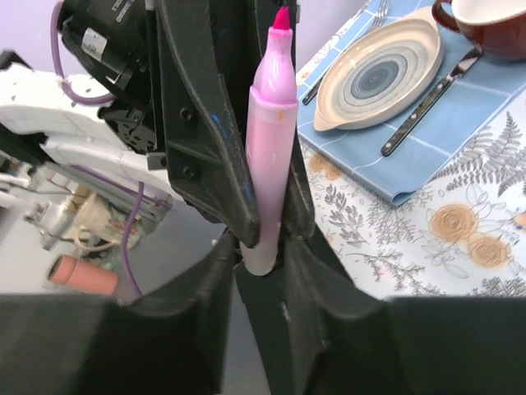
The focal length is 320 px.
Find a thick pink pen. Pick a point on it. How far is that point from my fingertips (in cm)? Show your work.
Where the fingertips would meet: pixel (260, 242), depth: about 14.9 cm
Thick pink pen: pixel (273, 102), depth: about 10.2 cm
Ahead = object depth - fingertip depth = 10.2 - 14.9 = -4.7 cm
Right of the fingertips: about 0.5 cm
Down from the fingertips: about -5.0 cm
Total distance = sqrt(ahead^2 + right^2 + down^2) = sqrt((-4.7)^2 + 0.5^2 + (-5.0)^2) = 6.9 cm
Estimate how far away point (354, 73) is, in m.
0.507
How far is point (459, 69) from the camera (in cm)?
38.2
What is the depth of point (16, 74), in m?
0.354
